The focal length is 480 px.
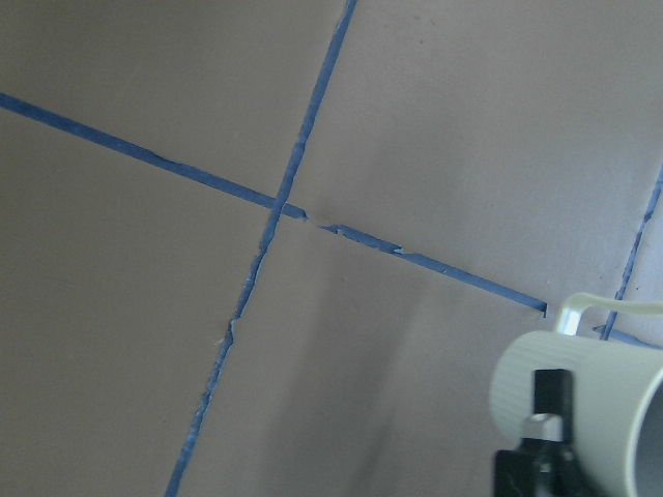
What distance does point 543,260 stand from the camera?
1.647ft

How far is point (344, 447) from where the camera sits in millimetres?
455

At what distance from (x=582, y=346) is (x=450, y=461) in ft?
0.84

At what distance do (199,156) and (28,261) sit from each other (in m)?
0.15

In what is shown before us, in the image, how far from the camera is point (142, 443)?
401mm

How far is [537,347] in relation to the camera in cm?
31.3

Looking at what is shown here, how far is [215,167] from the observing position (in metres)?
0.40

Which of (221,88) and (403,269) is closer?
(221,88)

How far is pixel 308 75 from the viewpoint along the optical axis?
1.357 ft

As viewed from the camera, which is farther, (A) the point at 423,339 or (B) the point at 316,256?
(A) the point at 423,339

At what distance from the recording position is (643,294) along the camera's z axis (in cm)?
54.7

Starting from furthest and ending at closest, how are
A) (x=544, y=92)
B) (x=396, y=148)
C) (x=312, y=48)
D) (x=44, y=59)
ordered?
(x=544, y=92) → (x=396, y=148) → (x=312, y=48) → (x=44, y=59)

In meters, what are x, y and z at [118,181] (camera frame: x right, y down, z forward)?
(-0.167, -0.055, 0.378)

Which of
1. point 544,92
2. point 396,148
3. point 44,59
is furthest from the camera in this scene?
point 544,92

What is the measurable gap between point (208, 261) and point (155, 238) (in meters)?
0.05

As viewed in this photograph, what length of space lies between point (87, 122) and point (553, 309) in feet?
1.55

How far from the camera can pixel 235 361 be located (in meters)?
0.42

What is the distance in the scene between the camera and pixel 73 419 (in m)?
0.38

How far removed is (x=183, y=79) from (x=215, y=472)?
1.096 feet

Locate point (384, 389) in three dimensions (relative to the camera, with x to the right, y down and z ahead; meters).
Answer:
(0.051, 0.133, 0.462)

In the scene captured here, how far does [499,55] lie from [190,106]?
0.30 metres

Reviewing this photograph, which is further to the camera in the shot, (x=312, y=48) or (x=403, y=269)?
(x=403, y=269)

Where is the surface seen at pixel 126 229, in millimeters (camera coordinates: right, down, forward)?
(-163, -17, 383)
